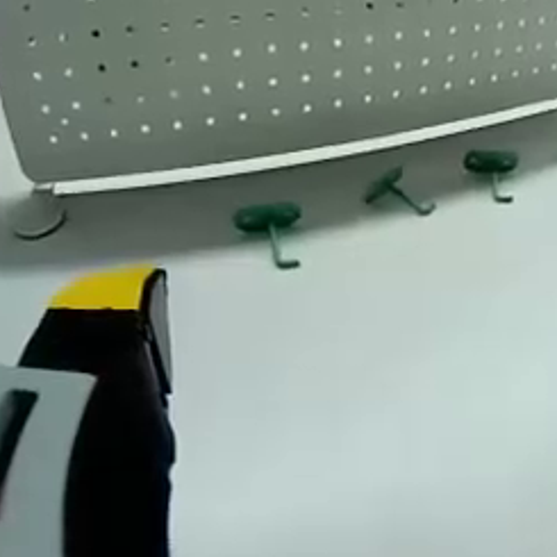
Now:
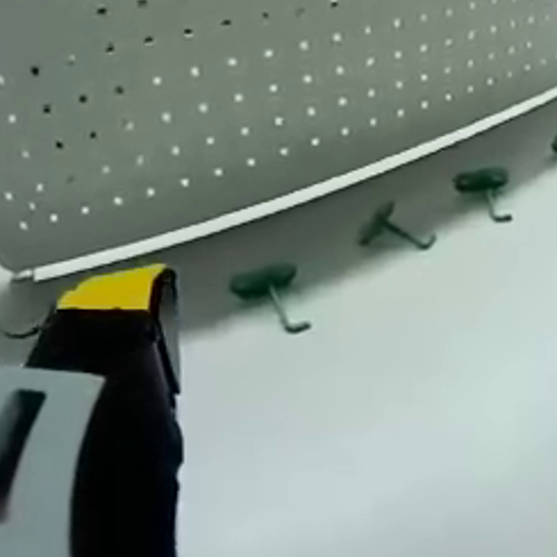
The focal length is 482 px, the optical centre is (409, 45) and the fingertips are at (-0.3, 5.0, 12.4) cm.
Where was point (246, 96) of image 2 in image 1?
[279, 50]
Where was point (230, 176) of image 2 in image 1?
[253, 122]
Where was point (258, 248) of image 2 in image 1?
[266, 189]
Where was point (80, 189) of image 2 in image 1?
[113, 113]
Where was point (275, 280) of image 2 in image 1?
[277, 220]
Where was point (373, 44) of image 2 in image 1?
[404, 20]
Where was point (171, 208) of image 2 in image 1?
[193, 145]
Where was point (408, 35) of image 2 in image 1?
[438, 16]
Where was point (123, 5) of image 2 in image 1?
out of view
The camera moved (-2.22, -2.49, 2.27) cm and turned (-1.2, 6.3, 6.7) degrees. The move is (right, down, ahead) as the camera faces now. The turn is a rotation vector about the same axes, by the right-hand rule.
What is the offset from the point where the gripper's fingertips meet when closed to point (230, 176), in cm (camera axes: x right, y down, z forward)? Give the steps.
In image 1: (253, 122)
Lens distortion: too large to triangulate
Depth by eye ≈ 32.1 cm
Right of the camera ≈ -12.8 cm
Down from the camera ≈ 9.4 cm
From the fingertips = (right, down, depth) - fingertips = (-12.8, 9.4, 32.1) - (-0.3, 5.0, 12.4) = (-12.5, 4.4, 19.7) cm
Between the fingers? no
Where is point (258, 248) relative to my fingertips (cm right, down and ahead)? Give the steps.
In image 1: (266, 189)
Lens distortion: too large to triangulate
Depth by eye ≈ 31.0 cm
Right of the camera ≈ -10.8 cm
Down from the camera ≈ 14.5 cm
From the fingertips = (right, down, depth) - fingertips = (-10.8, 14.5, 31.0) - (-0.3, 5.0, 12.4) = (-10.5, 9.5, 18.6) cm
Between the fingers? no
